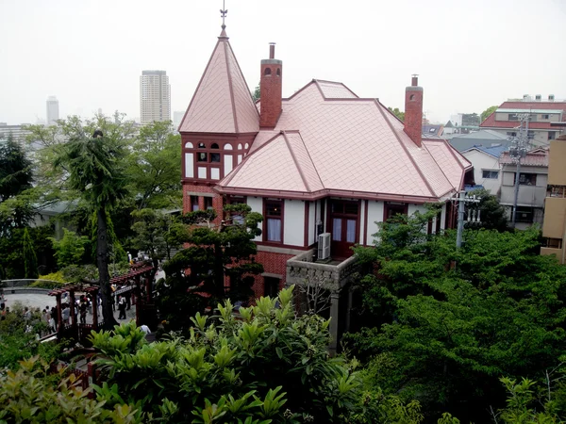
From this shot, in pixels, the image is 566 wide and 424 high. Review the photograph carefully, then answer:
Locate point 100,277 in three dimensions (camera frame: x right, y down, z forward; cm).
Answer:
(-702, 252, 2066)

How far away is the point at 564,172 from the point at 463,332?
42.9ft

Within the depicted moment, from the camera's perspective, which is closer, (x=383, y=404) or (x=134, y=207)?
(x=383, y=404)

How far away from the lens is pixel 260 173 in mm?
23141

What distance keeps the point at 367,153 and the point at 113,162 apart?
10928mm

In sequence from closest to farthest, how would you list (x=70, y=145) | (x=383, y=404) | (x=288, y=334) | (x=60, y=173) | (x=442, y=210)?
(x=288, y=334), (x=383, y=404), (x=70, y=145), (x=442, y=210), (x=60, y=173)

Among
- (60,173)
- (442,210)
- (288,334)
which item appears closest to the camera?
(288,334)

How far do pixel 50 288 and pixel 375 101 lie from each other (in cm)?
2175

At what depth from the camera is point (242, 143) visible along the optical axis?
83.0 feet

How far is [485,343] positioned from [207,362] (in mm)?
8487

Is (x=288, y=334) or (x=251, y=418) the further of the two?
(x=288, y=334)

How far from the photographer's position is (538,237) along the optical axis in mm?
25312

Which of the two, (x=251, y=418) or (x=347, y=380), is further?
(x=347, y=380)

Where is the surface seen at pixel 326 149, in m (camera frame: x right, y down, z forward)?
(2.04, -2.92, 24.95)

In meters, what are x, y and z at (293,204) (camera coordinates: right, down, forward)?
(0.45, -0.30, 22.41)

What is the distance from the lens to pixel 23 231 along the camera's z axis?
36.8m

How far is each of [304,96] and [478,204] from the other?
44.2ft

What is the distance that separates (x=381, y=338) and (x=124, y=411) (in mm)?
10713

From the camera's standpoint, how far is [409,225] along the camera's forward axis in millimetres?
20641

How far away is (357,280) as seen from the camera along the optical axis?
21469mm

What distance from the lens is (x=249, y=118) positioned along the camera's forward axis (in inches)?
1027

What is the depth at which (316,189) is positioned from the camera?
2241 centimetres

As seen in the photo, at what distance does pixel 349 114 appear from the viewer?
26.1 m
